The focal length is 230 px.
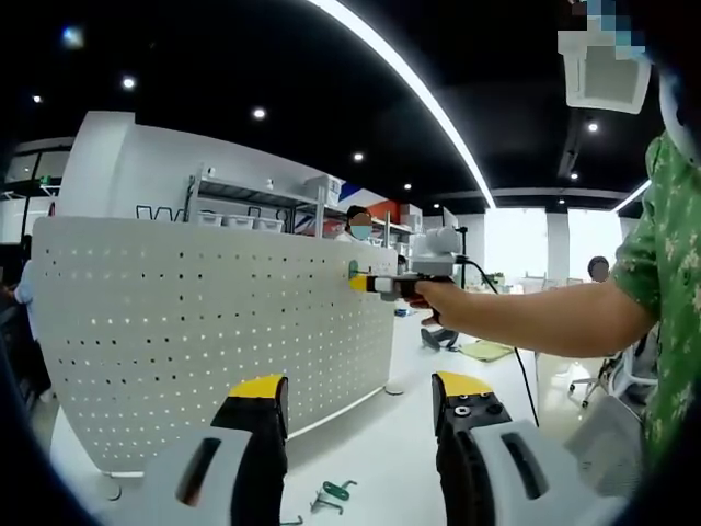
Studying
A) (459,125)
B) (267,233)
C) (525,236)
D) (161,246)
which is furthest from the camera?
(525,236)

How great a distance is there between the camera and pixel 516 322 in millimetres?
232

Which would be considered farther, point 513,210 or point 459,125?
point 513,210

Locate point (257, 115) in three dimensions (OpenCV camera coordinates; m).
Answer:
(-1.024, -1.591, 1.866)

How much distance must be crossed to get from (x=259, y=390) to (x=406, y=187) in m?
5.258

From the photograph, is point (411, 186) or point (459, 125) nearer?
point (459, 125)

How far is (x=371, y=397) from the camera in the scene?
517mm

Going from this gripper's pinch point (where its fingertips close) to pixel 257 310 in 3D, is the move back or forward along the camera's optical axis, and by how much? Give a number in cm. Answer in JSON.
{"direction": "forward", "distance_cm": 17.8}

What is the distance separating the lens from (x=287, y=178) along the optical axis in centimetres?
304.1

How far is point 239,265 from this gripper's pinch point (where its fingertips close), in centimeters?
22.3

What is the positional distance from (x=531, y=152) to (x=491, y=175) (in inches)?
46.58

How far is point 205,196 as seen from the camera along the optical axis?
83.09 inches

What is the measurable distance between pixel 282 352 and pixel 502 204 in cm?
602.3

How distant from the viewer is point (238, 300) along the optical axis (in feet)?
0.915

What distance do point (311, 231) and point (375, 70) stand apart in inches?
86.56

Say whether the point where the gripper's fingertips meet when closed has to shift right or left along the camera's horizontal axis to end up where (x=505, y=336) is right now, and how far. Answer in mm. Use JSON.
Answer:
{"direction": "right", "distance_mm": 196}

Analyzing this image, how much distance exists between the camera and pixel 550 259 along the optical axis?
13.402ft

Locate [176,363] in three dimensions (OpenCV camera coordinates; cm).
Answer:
(-22.4, 11.8, 20.7)

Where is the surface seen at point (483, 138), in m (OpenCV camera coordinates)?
(1.853, -1.892, 2.611)

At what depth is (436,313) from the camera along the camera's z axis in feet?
1.149

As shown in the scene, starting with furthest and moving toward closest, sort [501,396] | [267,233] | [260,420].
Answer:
[501,396] → [267,233] → [260,420]

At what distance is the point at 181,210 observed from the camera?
192.6cm

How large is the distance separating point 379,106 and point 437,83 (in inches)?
31.31

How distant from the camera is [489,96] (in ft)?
5.702

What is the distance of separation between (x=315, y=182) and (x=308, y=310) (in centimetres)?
292.9

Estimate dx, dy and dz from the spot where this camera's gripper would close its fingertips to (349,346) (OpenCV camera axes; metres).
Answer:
(-0.010, 0.109, 0.331)
